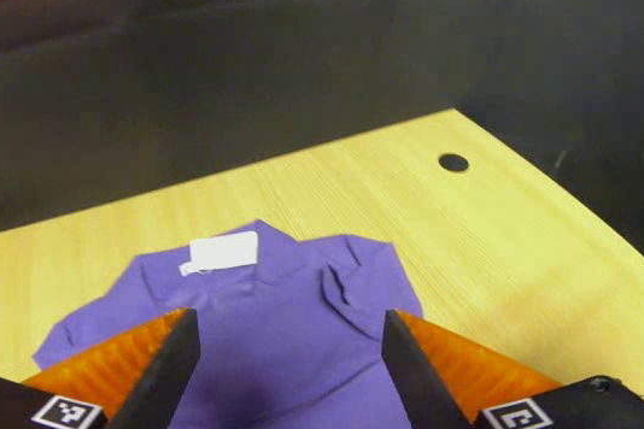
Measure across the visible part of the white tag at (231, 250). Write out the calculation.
Real size ≈ 9.4 cm
Edges: (190, 257), (258, 246)
Size in pixels = √((258 - 190)² + (257 - 246)²) = 69 px
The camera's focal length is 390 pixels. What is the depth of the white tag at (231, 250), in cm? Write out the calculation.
Distance = focal length × real size / size in pixels = 390 × 9.4 / 69 = 53.1 cm
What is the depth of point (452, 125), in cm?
75.2
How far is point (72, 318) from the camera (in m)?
0.399
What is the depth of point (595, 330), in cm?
35.3
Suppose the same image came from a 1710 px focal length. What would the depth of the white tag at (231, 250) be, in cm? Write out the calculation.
Distance = focal length × real size / size in pixels = 1710 × 9.4 / 69 = 233.0 cm
